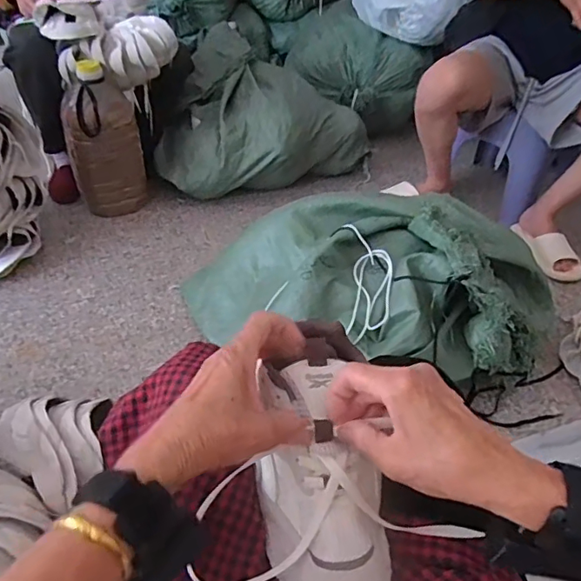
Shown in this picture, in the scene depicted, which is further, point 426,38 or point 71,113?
point 426,38

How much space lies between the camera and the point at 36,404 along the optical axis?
2.616ft

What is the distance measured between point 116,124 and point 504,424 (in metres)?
1.18

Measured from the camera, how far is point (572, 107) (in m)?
1.37

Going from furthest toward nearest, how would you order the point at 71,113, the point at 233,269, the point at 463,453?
the point at 71,113
the point at 233,269
the point at 463,453

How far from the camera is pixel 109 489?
0.30m

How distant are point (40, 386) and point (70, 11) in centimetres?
96.4

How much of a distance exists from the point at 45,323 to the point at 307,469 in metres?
0.92

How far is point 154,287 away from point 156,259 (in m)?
0.11

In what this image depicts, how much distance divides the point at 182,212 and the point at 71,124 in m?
0.38

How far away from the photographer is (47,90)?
1378 mm

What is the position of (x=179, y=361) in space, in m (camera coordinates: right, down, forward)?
(-0.104, 0.067, 0.486)

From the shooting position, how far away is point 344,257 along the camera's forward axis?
1.01m

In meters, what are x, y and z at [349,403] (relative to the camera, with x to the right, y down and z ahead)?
(0.045, 0.086, 0.392)

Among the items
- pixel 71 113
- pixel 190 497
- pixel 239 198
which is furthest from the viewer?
pixel 239 198

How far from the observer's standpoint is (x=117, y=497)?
11.46 inches

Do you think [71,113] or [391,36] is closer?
[71,113]

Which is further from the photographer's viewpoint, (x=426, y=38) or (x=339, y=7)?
(x=339, y=7)

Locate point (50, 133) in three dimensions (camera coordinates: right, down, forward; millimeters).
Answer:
(-685, -449, 1475)

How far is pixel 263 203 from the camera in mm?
1612

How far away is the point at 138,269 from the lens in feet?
4.31

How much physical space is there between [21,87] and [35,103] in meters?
0.05

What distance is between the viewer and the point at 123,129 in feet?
4.55
